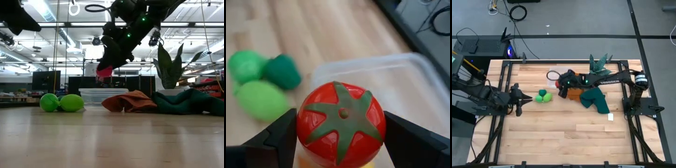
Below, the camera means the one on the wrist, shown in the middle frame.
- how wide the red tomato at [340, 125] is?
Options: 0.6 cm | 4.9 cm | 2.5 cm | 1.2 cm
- 4.9 cm
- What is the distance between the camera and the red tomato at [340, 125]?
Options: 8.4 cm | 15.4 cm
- 8.4 cm
